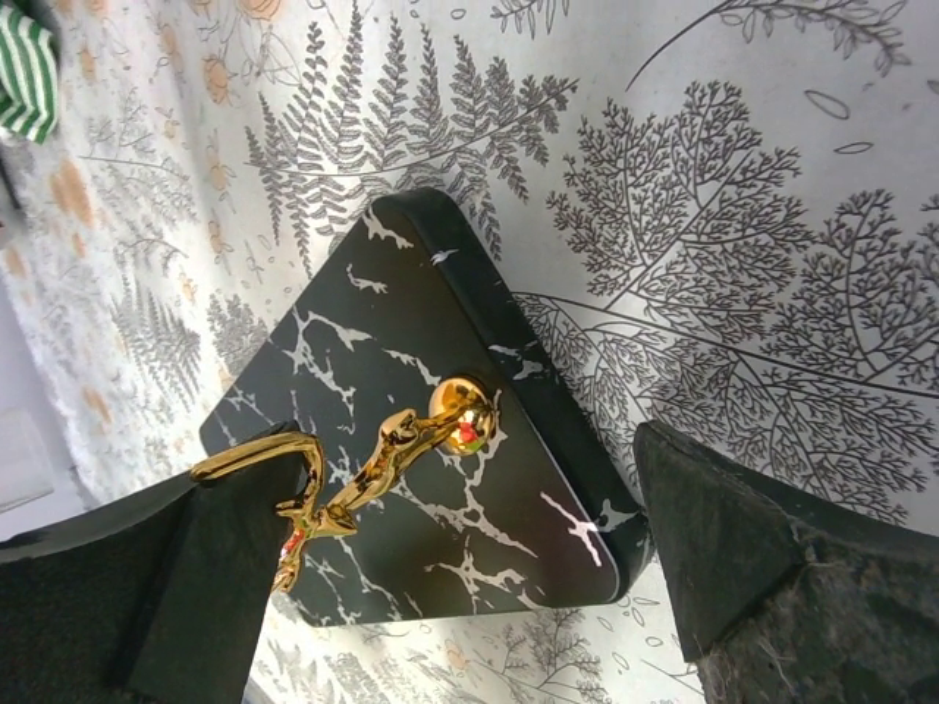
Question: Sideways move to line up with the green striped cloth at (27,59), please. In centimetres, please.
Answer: left 26.2

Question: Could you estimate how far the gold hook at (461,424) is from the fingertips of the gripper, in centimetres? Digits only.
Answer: 2.2

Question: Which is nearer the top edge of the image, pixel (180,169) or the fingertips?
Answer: pixel (180,169)

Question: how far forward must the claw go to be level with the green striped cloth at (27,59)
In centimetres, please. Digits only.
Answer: 26.5

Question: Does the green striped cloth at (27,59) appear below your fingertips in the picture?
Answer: no

